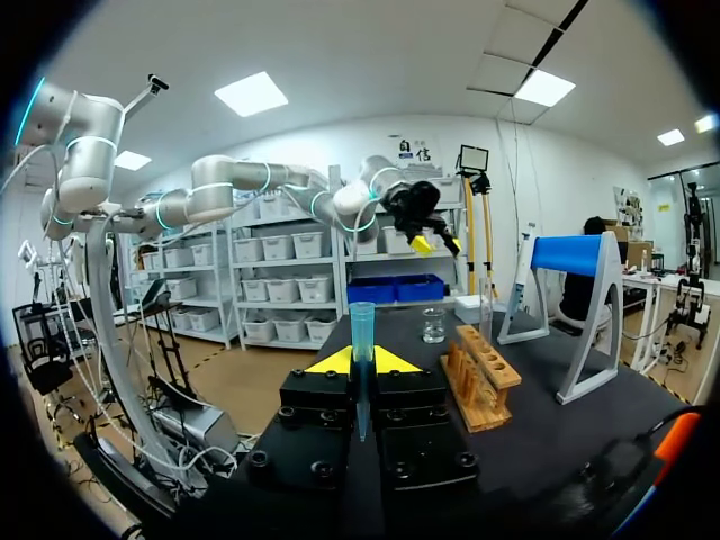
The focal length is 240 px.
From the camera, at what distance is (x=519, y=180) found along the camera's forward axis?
2.369 m

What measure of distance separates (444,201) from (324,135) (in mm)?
1673

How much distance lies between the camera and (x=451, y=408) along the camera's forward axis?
0.312m

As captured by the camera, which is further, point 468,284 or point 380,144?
point 380,144

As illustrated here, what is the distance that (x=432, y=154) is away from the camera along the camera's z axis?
97.08 inches

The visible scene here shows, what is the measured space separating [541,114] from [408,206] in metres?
3.151

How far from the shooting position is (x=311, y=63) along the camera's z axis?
1.457m

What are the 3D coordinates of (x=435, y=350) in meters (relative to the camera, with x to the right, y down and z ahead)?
(0.180, 0.222, 0.551)

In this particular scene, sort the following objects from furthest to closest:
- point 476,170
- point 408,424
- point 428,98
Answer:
point 428,98 → point 476,170 → point 408,424

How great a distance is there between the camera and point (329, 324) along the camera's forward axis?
7.082 feet

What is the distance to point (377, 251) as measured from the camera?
2.149 m

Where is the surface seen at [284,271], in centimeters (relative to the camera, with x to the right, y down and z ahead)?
(-93.8, 10.7, 265.9)

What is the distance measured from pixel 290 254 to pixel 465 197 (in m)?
1.717

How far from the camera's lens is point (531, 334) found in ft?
1.631

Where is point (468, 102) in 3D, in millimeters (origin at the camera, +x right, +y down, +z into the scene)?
(1195, -1833, 2083)

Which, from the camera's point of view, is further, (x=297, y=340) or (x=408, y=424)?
(x=297, y=340)

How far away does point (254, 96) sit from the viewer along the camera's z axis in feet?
5.650

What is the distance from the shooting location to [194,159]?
2742 mm

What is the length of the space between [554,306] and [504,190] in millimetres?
1615

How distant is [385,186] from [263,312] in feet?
8.097

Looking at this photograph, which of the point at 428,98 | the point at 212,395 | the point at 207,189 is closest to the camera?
the point at 207,189

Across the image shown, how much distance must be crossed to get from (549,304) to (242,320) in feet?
12.235

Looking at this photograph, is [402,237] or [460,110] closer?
[402,237]
